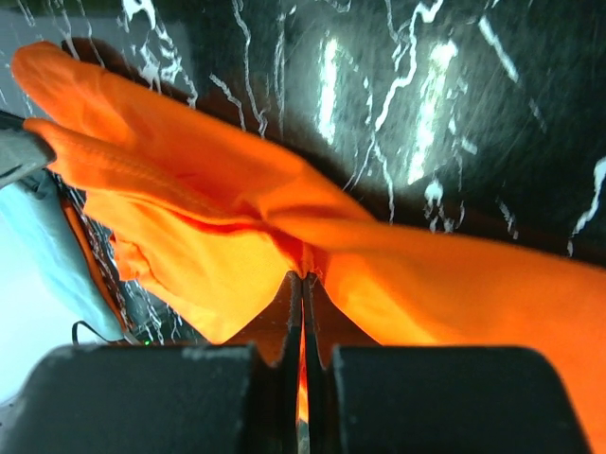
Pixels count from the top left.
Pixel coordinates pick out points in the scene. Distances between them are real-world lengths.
**Question:** Calculate the distance from the point at (x=465, y=141) to the point at (x=339, y=355).
**Answer:** 93 millimetres.

**Question:** What's the z-distance of the point at (x=247, y=34) from the camera?
**Answer:** 142 millimetres.

**Question:** The point at (x=150, y=117) closer than the point at (x=447, y=212)?
**Answer:** No.

**Question:** Of the two, the point at (x=465, y=141) and the point at (x=339, y=355), which one is farther back?
**Answer:** The point at (x=465, y=141).

**Question:** Tell me the distance from the viewpoint to the point at (x=141, y=152).
**Answer:** 224 millimetres.

